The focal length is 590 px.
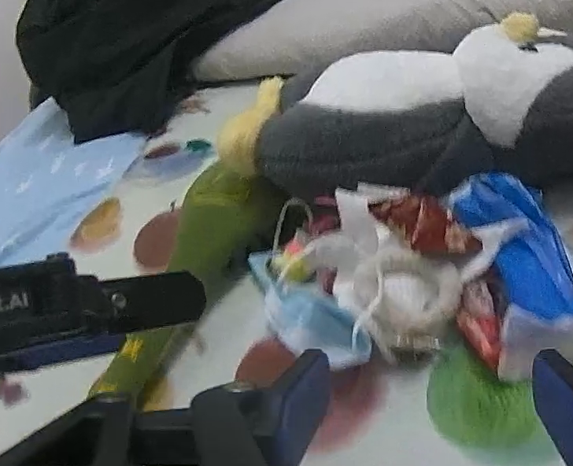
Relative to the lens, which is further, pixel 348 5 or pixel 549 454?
pixel 348 5

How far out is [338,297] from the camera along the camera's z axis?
35.1cm

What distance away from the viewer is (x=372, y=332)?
1.091 ft

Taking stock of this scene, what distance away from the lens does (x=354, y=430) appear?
1.029ft

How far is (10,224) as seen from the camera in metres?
0.68

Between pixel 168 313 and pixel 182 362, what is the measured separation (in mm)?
207

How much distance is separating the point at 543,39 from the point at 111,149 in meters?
0.55

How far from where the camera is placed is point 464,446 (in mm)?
279

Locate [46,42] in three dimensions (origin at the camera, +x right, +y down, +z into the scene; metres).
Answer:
(-0.367, -0.270, 0.782)

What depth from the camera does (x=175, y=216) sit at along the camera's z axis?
0.57 meters

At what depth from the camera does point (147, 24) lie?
0.78 m

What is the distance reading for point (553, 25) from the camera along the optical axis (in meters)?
0.57

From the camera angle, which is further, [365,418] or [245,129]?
[245,129]

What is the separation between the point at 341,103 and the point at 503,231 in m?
0.15

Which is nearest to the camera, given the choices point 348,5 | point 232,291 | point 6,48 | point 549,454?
point 549,454

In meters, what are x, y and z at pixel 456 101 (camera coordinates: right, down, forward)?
(0.121, -0.096, 0.403)

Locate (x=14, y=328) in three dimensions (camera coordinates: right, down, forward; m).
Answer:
(-0.079, 0.026, 0.153)

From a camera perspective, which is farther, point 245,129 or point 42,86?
point 42,86

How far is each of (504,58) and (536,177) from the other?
0.300 feet

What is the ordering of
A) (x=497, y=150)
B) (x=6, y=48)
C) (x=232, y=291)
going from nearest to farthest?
1. (x=497, y=150)
2. (x=232, y=291)
3. (x=6, y=48)

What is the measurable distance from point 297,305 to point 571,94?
0.772ft

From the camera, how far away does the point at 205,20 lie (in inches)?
31.34

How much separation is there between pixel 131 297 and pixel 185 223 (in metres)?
0.28
